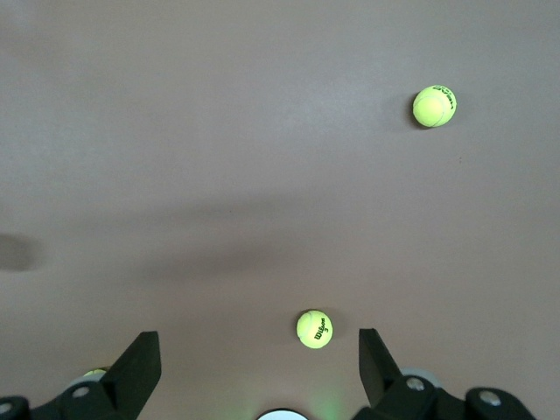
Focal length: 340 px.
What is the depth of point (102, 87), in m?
0.60
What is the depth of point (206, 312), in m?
0.68
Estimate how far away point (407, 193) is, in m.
0.63
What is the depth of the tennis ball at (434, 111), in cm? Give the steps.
Real size ≈ 6.6 cm
Edges: (434, 85), (434, 126)
Size in pixels = 126 - 85 = 41 px
Distance = focal length · real size / size in pixels = 340 · 6.6 / 41 = 54.7 cm
